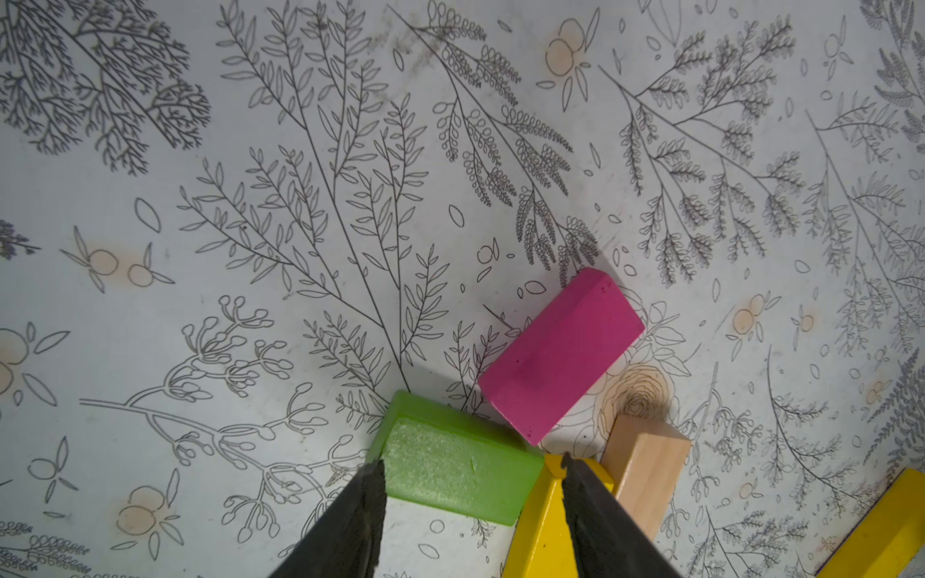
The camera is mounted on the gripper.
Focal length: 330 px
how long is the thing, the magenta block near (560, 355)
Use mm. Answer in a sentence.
I'd put the magenta block near (560, 355) at 60 millimetres.

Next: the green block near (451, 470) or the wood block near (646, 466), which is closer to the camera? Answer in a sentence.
The green block is nearer.

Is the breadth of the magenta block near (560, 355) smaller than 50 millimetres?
yes

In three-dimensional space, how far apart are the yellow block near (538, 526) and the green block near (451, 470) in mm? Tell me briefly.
Estimated: 49 millimetres.

